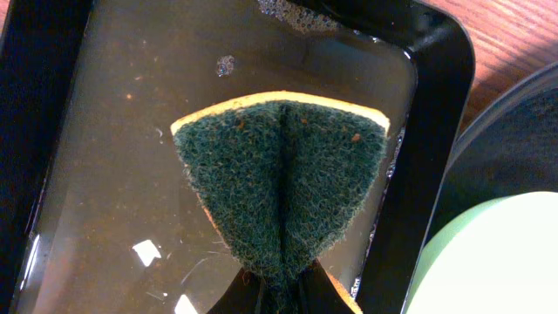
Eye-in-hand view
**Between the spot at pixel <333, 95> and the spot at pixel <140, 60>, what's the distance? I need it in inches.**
I get 4.0 inches.

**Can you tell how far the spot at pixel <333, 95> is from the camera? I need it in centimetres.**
It's roughly 15.9 centimetres from the lens.

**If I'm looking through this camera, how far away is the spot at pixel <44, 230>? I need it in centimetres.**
About 13.8 centimetres from the camera.

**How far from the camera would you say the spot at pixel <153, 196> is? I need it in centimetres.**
The depth is 14.8 centimetres.

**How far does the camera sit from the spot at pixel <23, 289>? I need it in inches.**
Somewhere near 5.5 inches.

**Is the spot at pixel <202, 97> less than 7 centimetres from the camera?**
No

